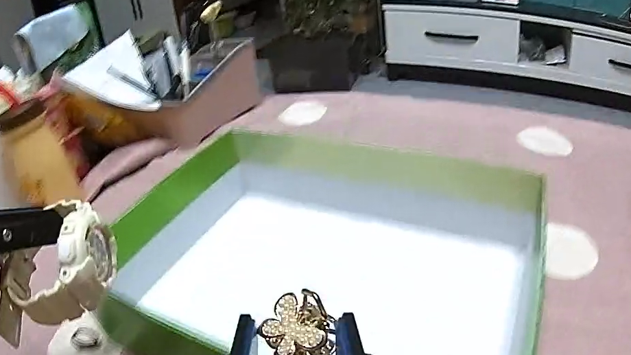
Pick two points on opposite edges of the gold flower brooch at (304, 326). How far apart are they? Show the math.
Actual span ≈ 2.1 cm
Endpoints: (272, 348), (327, 312)
Span in pixels = √((327 - 272)² + (348 - 312)²) = 66 px
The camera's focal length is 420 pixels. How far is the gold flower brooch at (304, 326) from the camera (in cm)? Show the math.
Depth = focal length · actual span / span in pixels = 420 · 2.1 / 66 = 13.4 cm
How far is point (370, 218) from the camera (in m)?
0.363
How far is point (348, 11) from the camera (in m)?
1.854
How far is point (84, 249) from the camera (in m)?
0.170
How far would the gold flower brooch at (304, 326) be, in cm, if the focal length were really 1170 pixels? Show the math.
Depth = focal length · actual span / span in pixels = 1170 · 2.1 / 66 = 37.2 cm
